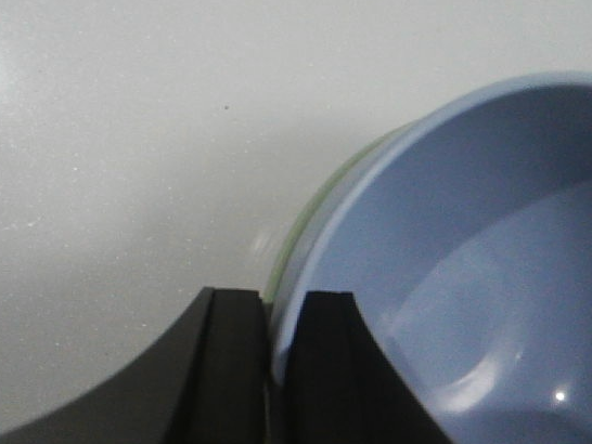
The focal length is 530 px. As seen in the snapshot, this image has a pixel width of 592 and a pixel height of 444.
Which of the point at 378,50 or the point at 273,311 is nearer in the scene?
the point at 273,311

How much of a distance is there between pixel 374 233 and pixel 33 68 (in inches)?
5.25

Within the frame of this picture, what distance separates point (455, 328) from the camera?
17.0 centimetres

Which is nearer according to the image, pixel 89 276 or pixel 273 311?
pixel 273 311

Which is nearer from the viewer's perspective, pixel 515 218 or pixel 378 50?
pixel 515 218

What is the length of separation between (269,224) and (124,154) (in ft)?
0.19

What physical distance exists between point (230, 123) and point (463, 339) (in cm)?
10.9

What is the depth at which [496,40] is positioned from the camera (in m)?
0.21

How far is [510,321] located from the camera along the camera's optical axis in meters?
0.17

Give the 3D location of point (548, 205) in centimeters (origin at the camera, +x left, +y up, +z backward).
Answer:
(-7.5, 0.5, -16.1)

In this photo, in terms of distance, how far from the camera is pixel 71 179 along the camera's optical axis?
0.18 m

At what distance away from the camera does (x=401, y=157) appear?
5.36 inches

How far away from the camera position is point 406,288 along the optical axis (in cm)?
16.5

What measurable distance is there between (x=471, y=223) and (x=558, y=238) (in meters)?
0.03

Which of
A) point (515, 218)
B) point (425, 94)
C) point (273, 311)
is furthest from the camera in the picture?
point (425, 94)

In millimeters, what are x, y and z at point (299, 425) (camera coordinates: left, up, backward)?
(-1, -29, -78)

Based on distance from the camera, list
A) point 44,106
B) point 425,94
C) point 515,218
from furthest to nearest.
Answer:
point 425,94, point 44,106, point 515,218

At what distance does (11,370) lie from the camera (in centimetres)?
17.8

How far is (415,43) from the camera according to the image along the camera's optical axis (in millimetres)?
207

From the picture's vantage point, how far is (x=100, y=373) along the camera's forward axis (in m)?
0.18

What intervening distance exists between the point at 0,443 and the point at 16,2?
0.568ft

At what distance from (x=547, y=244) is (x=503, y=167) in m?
0.03

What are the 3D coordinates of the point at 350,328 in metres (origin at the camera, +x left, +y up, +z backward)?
(-0.010, -0.020, -0.102)
